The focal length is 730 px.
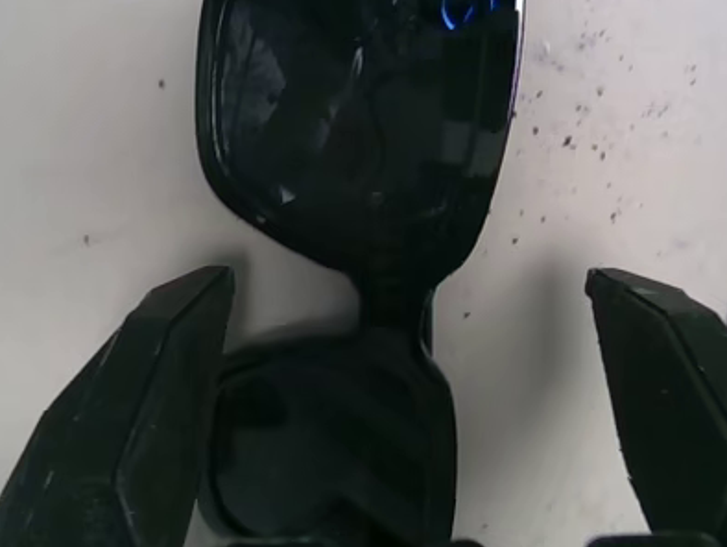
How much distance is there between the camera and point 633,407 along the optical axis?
0.357ft

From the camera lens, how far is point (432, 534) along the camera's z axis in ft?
0.491

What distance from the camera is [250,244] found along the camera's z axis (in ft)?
0.443

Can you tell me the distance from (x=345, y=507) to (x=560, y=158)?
3.15 inches

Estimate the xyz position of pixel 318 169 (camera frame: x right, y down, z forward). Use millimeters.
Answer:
(-8, -18, 122)

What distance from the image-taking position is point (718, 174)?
150 millimetres

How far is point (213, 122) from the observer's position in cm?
12.2

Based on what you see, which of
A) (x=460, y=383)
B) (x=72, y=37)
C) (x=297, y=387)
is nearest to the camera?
(x=72, y=37)

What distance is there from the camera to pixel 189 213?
13.0 centimetres

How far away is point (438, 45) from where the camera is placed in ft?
0.371

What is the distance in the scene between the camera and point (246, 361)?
0.453 ft

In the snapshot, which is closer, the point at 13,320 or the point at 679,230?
the point at 13,320

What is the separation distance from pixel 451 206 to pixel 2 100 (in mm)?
76

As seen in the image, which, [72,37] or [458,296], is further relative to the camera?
[458,296]

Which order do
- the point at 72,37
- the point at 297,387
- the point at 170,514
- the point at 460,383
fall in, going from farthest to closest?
the point at 460,383
the point at 297,387
the point at 72,37
the point at 170,514

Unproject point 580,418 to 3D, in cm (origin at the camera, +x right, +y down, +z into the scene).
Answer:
(4.9, 3.3, 16.8)

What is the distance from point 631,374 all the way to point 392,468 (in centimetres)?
5.2

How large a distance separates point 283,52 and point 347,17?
13 millimetres

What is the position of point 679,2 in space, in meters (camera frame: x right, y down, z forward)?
(0.059, -0.050, 0.133)

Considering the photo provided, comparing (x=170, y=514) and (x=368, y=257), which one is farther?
(x=368, y=257)

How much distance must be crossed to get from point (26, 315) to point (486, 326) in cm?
9.0

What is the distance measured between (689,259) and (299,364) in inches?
3.40

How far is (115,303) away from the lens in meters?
0.134
